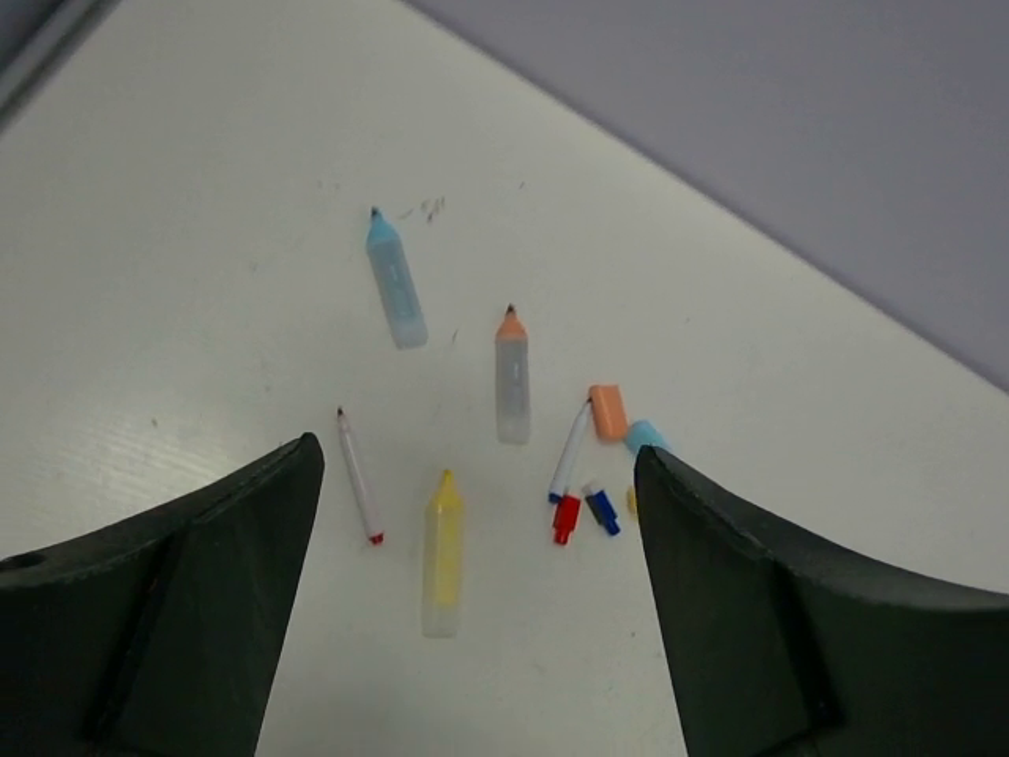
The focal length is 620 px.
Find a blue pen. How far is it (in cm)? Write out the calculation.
Pixel: (383, 245)
Edges: (372, 209), (413, 346)
Size in pixels = √((413 - 372)² + (346 - 209)²) = 143 px
Physical size ≈ 10.7 cm
Distance = focal length × physical size / size in pixels = 620 × 10.7 / 143 = 46.4 cm
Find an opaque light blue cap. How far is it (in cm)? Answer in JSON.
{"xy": [639, 429], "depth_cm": 47.7}
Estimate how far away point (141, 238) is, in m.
0.38
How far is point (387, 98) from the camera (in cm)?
48.7
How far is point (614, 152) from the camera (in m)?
0.58
